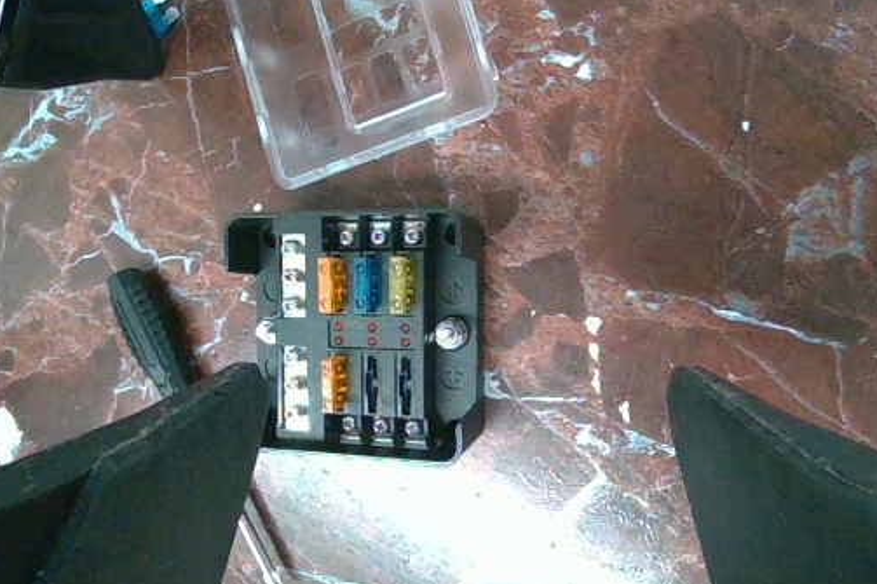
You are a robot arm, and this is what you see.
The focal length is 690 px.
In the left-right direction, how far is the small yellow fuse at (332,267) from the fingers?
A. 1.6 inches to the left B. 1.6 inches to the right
A. 1.6 inches to the left
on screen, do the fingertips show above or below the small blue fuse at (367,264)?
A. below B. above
A. below
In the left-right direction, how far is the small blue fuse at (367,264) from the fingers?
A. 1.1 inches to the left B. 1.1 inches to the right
A. 1.1 inches to the left
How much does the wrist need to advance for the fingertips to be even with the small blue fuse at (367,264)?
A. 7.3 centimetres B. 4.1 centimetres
A. 7.3 centimetres
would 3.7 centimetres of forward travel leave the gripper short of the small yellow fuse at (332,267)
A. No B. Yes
B. Yes
